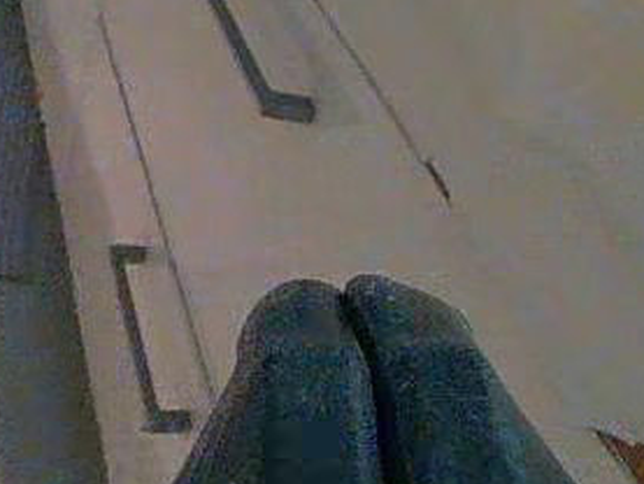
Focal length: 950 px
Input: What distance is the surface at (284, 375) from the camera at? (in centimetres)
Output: 7.4
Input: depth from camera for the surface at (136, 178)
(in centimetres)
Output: 79.1
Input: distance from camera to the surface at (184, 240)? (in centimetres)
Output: 66.3
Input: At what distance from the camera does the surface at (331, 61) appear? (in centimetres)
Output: 47.4
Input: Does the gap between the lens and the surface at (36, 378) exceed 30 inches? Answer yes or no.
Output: Yes.
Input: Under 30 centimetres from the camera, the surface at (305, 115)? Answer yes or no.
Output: No.
